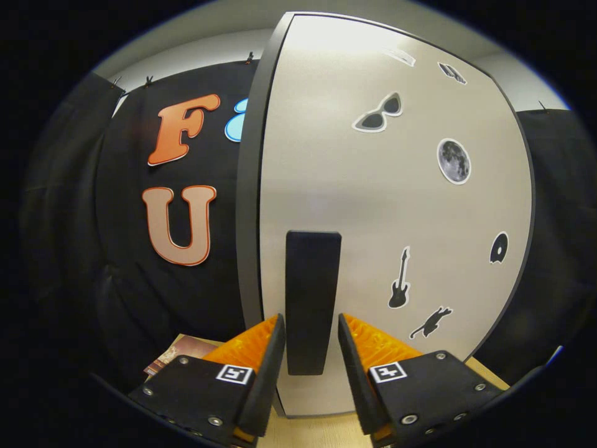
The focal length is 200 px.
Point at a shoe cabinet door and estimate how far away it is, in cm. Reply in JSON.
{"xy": [407, 212], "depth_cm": 13.3}
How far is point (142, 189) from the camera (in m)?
0.486
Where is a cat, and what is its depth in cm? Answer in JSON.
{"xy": [431, 323], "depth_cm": 16.1}
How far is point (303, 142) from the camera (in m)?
0.117
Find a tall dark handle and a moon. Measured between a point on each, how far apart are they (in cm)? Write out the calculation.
Tall dark handle: pixel (313, 298), depth ≈ 11.5 cm
Moon: pixel (454, 161), depth ≈ 12.8 cm
Gap in the image plane ≈ 16.0 cm
Depth gap = 12.8 - 11.5 = 1.3 cm
Straight-line distance = √(gap in the image plane² + depth gap²) = √(16.0² + 1.3²) = 16.1 cm
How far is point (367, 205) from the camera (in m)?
0.129
